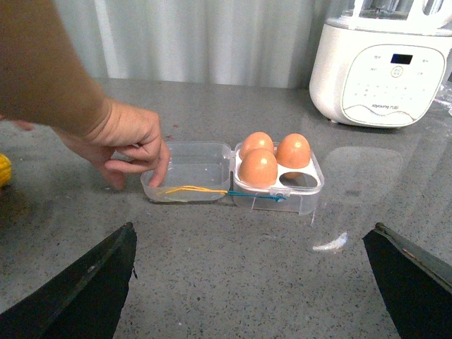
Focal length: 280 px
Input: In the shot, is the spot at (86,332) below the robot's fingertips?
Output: yes
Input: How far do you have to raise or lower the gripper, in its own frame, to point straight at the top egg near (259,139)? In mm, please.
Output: 65 down
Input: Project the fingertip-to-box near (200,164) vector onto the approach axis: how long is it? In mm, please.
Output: 278
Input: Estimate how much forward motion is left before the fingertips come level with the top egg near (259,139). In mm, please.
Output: 238
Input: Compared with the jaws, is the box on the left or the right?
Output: left
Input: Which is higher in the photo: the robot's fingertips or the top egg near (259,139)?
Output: the top egg near (259,139)
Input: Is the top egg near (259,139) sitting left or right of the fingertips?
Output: right
